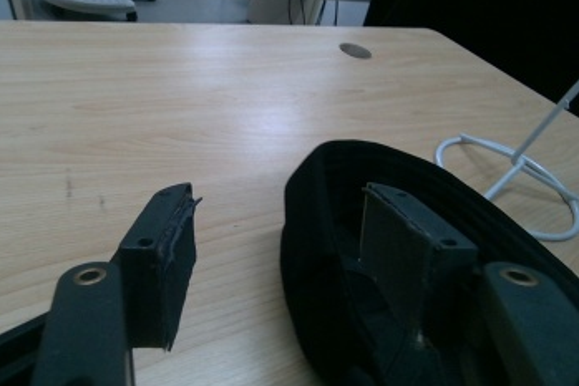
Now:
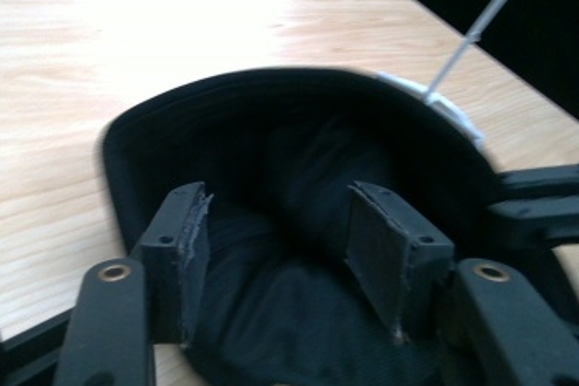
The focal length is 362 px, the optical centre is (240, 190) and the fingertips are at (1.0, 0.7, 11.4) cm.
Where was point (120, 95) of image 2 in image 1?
[232, 153]
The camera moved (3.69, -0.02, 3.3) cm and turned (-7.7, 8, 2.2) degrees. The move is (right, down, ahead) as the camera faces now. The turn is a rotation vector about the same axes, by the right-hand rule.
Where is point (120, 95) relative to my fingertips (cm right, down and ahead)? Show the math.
In image 1: (232, 153)
Lens distortion: small
Without the rotation = (232, 153) rotated by (7.7, -8, -2.2) degrees = (178, 103)
Parallax in x = 178 - 120 = 58 px
Pixels from centre = 178 - 240 = -62 px
Depth = (focal length × move right - pixels from centre × move ahead) / parallax = (362 × 3.69 - (-62) × 3.3) / 58 = (1335.78 - (-204.6)) / 58 = 1540.38 / 58 = 26.6 cm
Right of the camera = (x - centre x) × depth / focal length = (120 - 240) × 26.6 / 362 = -8.8 cm
Down from the camera = (y - centre y) × depth / focal length = (95 - 190) × 26.6 / 362 = -7.0 cm
Offset = (right, down, depth) - fingertips = (-8.8, -7.0, 26.6) - (1.0, 0.7, 11.4) = (-9.8, -7.7, 15.2) cm
If I closed now, would that point be between the fingertips? no
